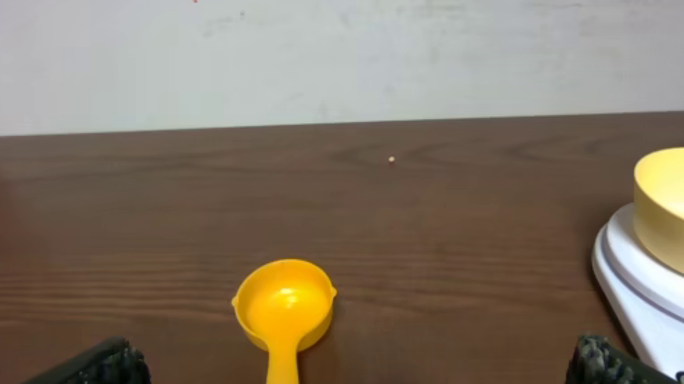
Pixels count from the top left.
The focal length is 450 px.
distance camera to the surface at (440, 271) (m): 0.352
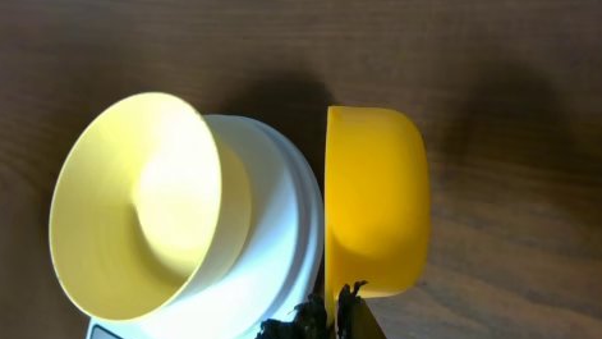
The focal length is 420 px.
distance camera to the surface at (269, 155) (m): 0.239
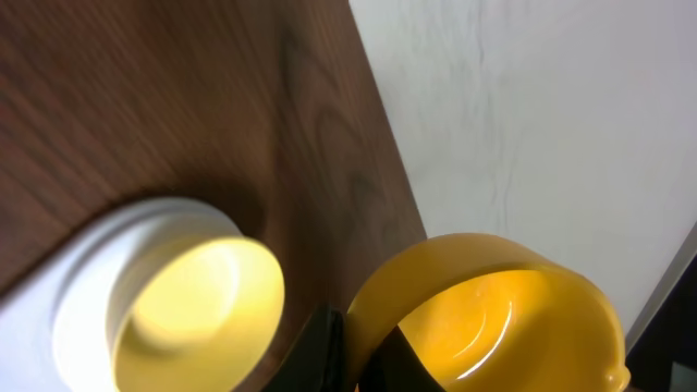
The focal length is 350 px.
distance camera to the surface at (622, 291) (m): 0.530
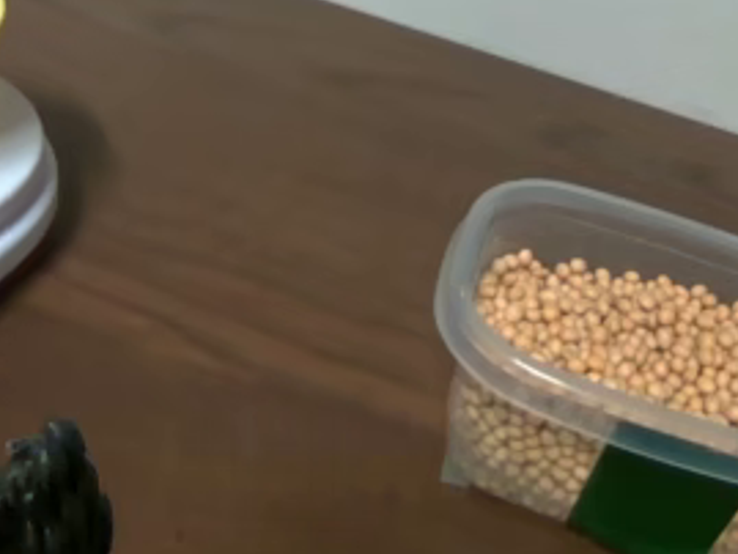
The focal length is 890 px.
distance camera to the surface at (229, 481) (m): 0.297
